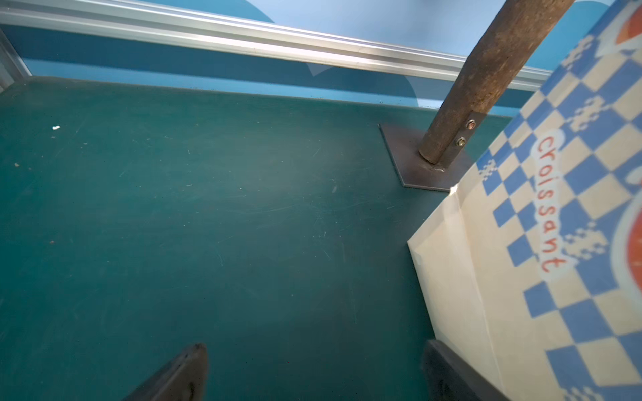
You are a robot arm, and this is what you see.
Report the distance the metal plate at (x=420, y=174) lies ahead of the fingertips along the gripper's heading. Answer: ~22.3 cm
Side offset from my fingertips to the metal plate at (x=420, y=174)? Answer: Right 13.8 cm
